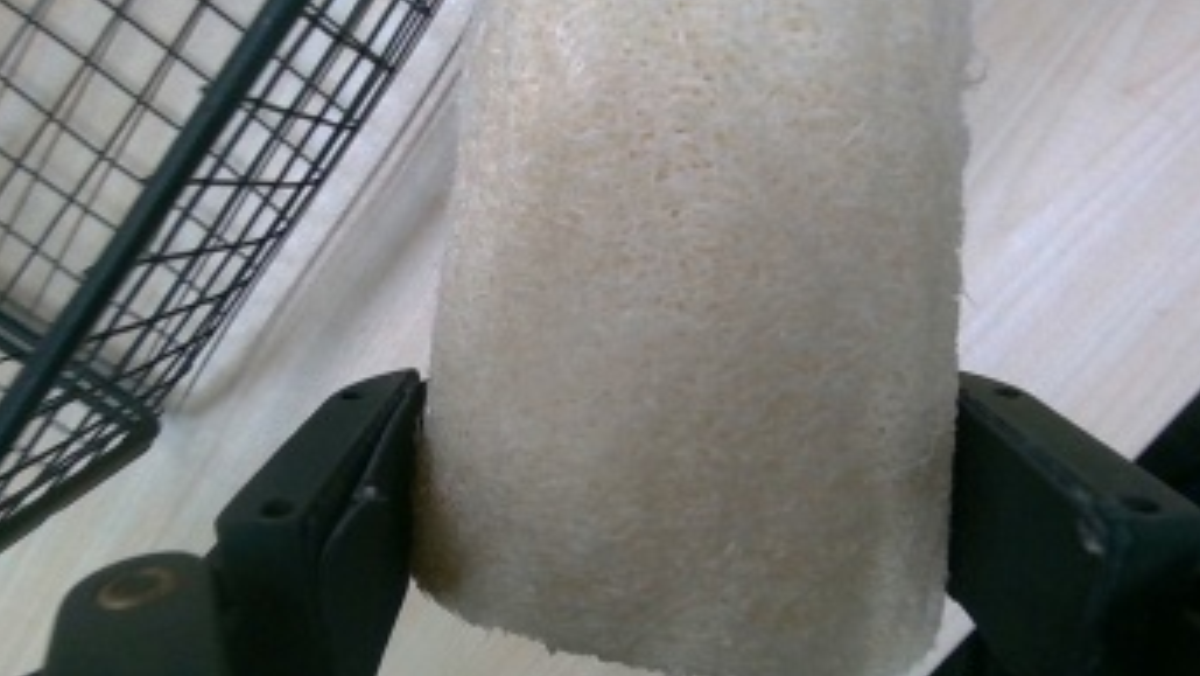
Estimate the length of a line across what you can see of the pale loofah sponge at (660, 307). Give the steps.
Physical size ~ 5.2 cm
Edge pixels: (441, 294), (954, 325)
Size in the image = sqrt((954 - 441)**2 + (325 - 294)**2) = 514 px
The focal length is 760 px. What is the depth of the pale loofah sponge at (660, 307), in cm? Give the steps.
Depth = focal length * physical size / size in the image = 760 * 5.2 / 514 = 7.7 cm
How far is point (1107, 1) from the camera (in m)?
0.168
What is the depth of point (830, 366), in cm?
7.1
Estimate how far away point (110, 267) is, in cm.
8.8
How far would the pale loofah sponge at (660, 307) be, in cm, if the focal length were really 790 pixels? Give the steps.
Depth = focal length * physical size / size in the image = 790 * 5.2 / 514 = 8.0 cm
